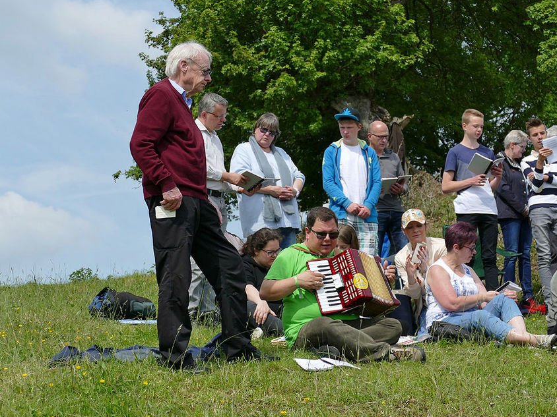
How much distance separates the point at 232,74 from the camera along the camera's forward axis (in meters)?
19.5

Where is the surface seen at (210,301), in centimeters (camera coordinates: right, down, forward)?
(-83, 113, 783)

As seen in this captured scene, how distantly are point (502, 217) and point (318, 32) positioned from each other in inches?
440

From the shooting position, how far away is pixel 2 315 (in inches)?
310

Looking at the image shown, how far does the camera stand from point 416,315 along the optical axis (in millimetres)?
7246

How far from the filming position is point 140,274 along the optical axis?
46.4 ft

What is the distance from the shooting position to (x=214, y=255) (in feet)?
17.3

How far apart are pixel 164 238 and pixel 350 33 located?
15.7 m

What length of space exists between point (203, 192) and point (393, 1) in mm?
17913

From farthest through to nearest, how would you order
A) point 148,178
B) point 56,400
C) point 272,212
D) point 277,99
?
point 277,99, point 272,212, point 148,178, point 56,400

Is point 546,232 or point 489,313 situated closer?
point 489,313

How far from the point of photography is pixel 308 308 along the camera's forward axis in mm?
5996

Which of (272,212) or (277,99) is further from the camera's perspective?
(277,99)

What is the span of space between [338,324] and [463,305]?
5.74 ft

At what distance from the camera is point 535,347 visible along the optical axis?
19.9 feet

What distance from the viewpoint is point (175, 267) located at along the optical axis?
193 inches

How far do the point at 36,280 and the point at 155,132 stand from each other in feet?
25.4

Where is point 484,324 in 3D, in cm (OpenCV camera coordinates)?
(205, 115, 636)

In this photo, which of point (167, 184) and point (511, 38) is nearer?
point (167, 184)

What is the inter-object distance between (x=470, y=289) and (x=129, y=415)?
4092 mm

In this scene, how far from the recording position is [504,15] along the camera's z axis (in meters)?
20.3

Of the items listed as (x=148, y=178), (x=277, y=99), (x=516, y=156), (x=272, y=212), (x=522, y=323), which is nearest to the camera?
(x=148, y=178)

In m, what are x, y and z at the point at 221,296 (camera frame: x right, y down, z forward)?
(-0.47, 0.72, 5.28)
